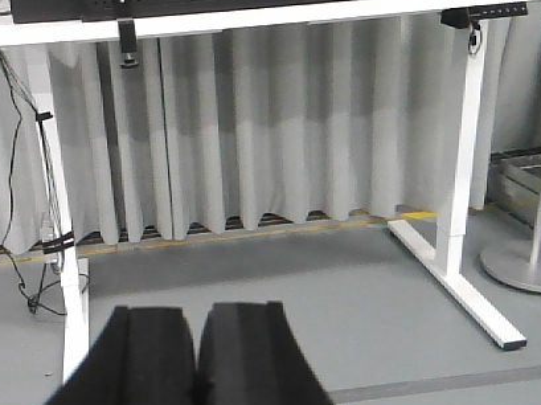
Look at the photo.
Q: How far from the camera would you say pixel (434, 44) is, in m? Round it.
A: 2.07 meters
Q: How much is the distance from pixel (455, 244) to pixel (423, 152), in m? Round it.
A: 0.46 meters
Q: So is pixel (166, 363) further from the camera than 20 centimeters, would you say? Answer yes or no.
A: no
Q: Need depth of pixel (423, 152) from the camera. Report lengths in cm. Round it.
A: 224 centimeters
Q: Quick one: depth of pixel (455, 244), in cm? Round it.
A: 187 centimeters
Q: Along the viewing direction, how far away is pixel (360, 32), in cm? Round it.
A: 201 centimeters
